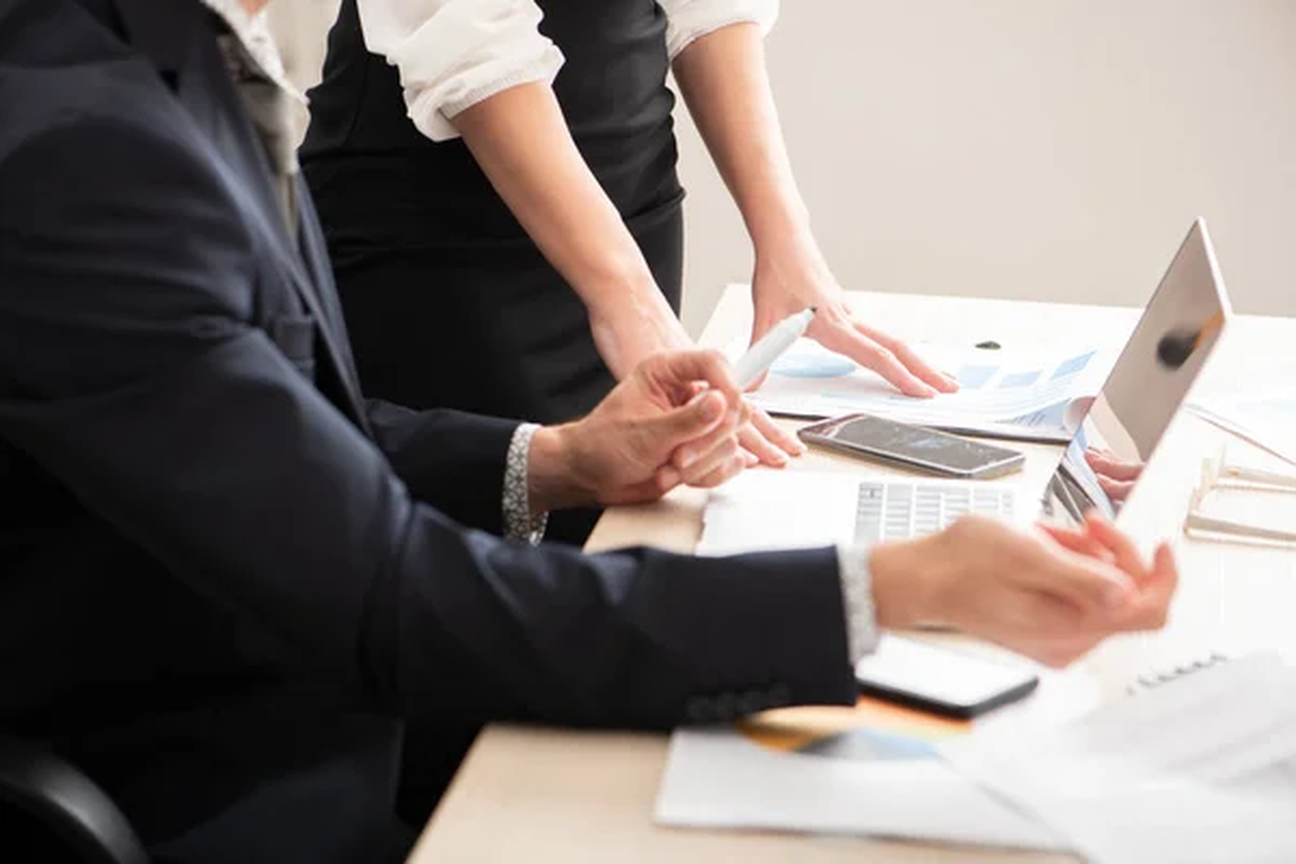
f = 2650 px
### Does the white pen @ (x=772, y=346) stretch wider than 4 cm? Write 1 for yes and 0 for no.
0

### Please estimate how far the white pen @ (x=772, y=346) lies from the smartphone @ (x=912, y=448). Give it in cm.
around 12.2 cm

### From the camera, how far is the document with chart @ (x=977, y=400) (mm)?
around 1864 mm

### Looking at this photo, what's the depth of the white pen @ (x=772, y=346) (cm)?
around 169.9 cm

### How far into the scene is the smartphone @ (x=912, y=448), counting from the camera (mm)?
around 1742 mm

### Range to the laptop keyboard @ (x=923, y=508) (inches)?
around 64.2 in

